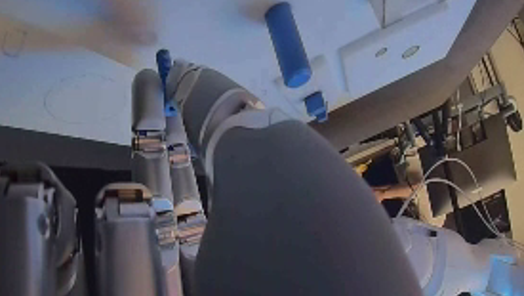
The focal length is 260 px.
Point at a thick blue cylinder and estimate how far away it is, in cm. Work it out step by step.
Pixel: (284, 31)
Edge pixels: (276, 4), (300, 84)
Size in pixels = √((300 - 276)² + (84 - 4)²) = 84 px
Actual size ≈ 4.0 cm
Depth = focal length × actual size / size in pixels = 260 × 4.0 / 84 = 12.4 cm
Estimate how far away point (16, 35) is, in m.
0.101
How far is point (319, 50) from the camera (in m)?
0.206
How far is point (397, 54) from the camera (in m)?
0.230
